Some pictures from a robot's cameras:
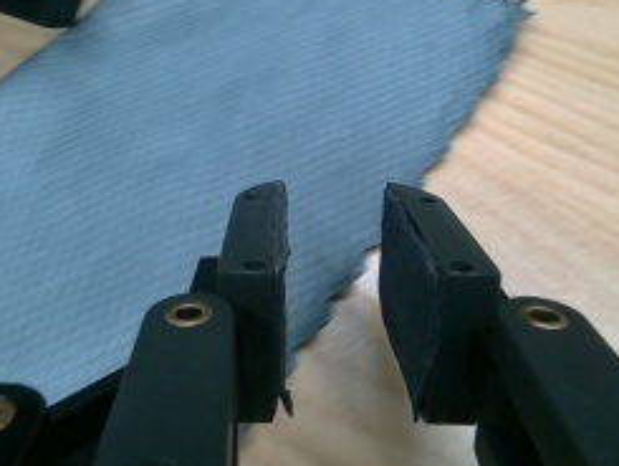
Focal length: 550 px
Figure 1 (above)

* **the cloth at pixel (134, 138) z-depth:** 0.149 m
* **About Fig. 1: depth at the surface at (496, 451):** 0.072 m
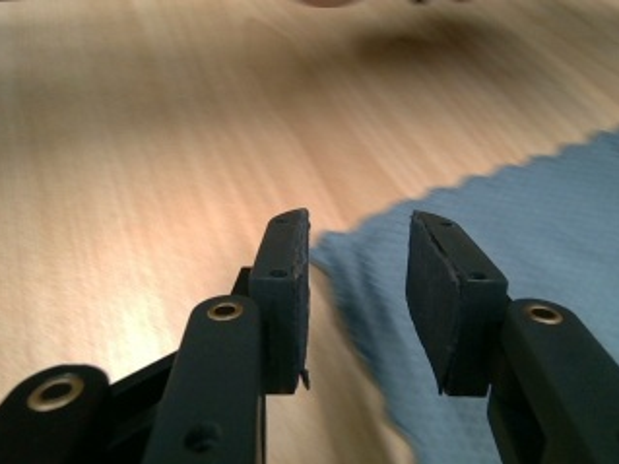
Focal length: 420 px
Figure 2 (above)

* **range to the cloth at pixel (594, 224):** 0.135 m
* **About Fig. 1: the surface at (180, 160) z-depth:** 0.144 m
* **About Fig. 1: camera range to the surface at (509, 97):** 0.147 m
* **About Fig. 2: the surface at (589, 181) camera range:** 0.144 m
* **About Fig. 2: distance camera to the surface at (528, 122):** 0.160 m
